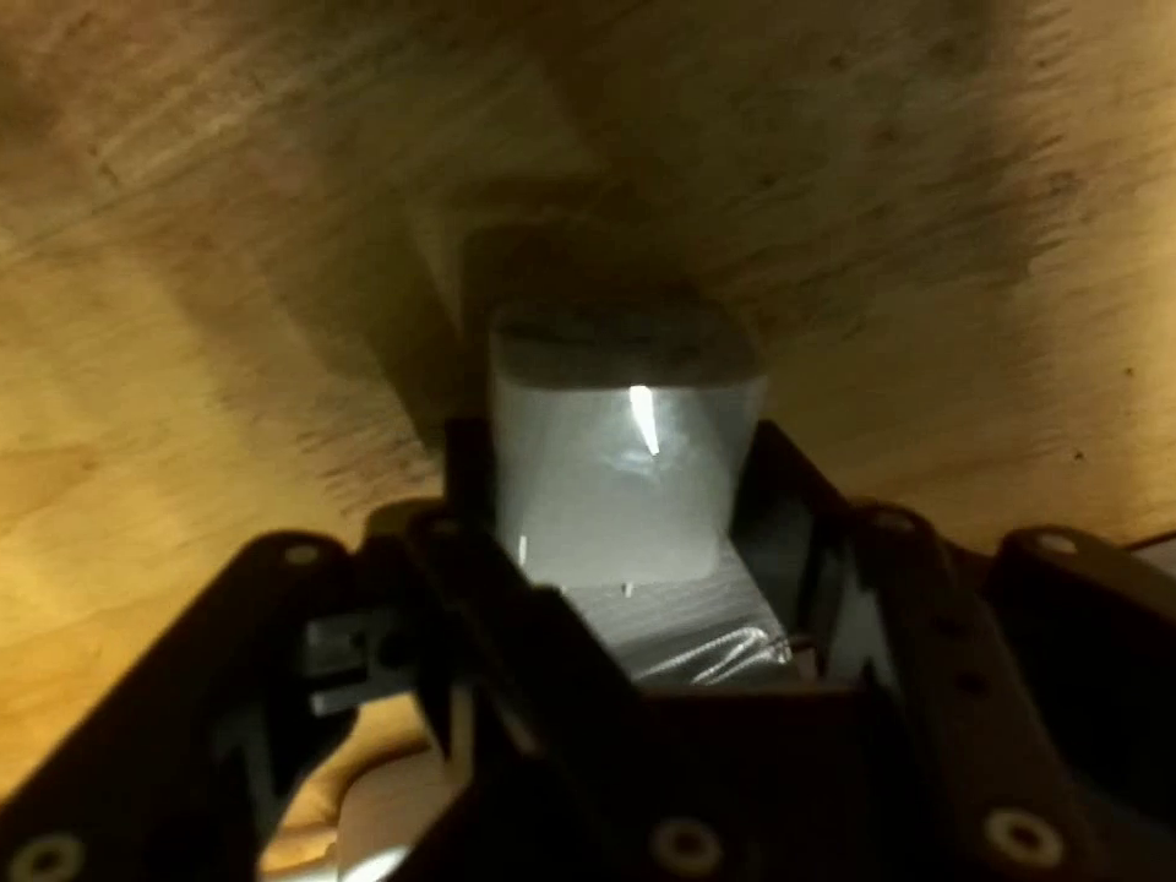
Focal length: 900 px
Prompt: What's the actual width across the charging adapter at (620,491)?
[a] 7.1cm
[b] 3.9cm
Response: b

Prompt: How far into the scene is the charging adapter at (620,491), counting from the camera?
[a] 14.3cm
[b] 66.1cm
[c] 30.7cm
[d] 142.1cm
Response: a

